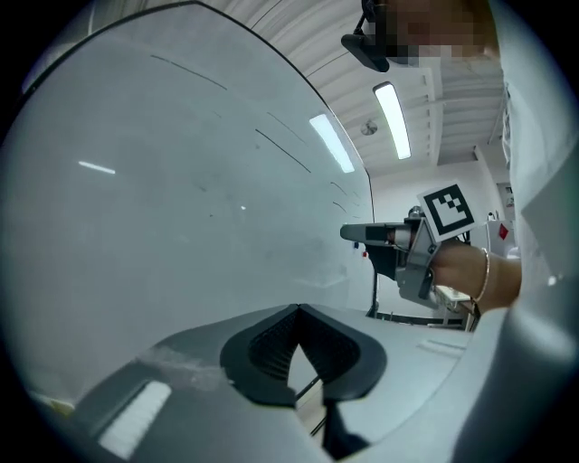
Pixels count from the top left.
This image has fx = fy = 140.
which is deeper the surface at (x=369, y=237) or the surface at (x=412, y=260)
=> The surface at (x=369, y=237)
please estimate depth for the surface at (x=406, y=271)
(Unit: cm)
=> 13.8 centimetres
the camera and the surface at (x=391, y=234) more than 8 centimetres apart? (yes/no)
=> Yes
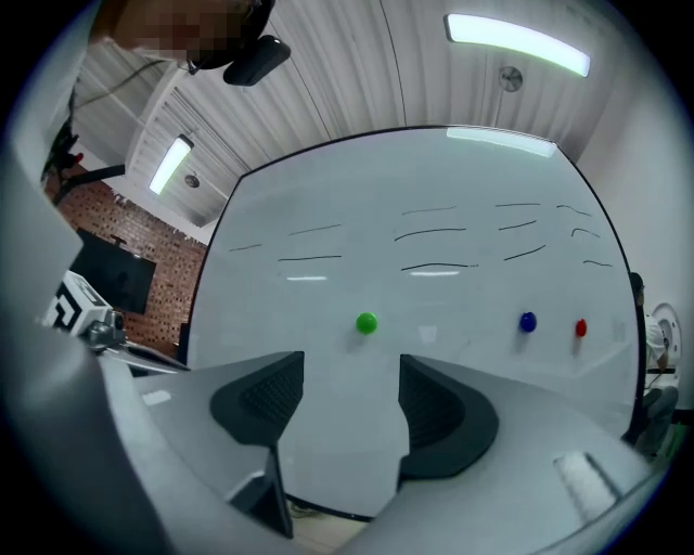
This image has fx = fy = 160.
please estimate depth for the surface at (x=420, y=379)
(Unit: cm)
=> 6.5 centimetres
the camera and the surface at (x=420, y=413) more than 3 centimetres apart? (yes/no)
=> Yes
